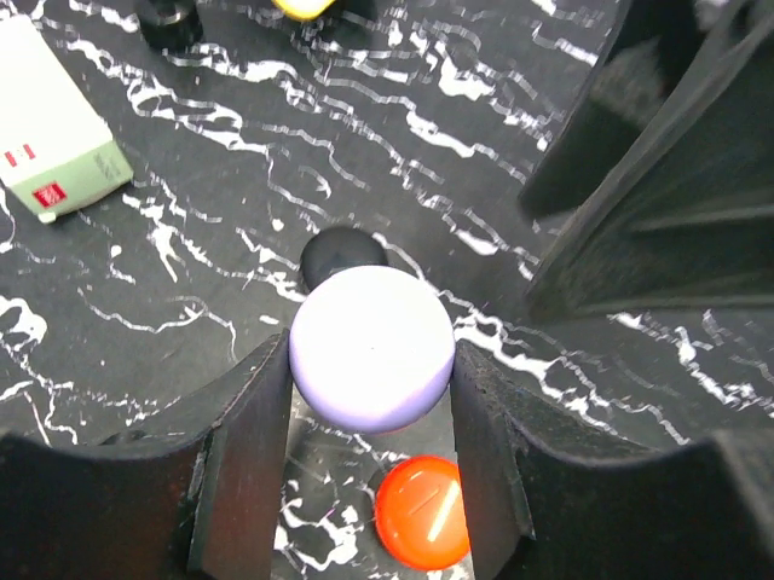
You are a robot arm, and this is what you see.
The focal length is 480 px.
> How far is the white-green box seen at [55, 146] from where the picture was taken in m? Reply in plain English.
The estimated depth of the white-green box seen at [55, 146] from the camera is 0.240 m.
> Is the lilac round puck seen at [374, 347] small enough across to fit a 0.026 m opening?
no
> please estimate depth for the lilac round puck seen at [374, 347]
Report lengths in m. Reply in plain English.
Along the camera's viewing axis, the lilac round puck seen at [374, 347] is 0.132 m out.
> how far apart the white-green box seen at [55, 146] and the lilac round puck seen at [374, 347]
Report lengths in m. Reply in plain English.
The direct distance between the white-green box seen at [55, 146] and the lilac round puck seen at [374, 347] works out to 0.217 m.
